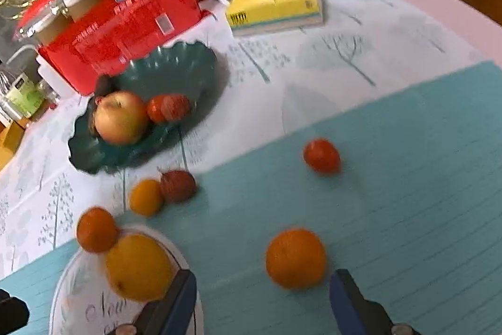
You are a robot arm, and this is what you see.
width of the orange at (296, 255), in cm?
3.9 cm wide.
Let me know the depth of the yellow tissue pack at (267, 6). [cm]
Estimated at 33.0 cm.
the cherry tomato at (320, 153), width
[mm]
That'd be about 28 mm.
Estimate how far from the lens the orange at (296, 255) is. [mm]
The camera is 171 mm from the orange at (296, 255).
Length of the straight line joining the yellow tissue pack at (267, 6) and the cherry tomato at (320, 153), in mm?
The distance is about 260 mm.
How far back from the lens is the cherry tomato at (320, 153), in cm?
About 21.3 cm.
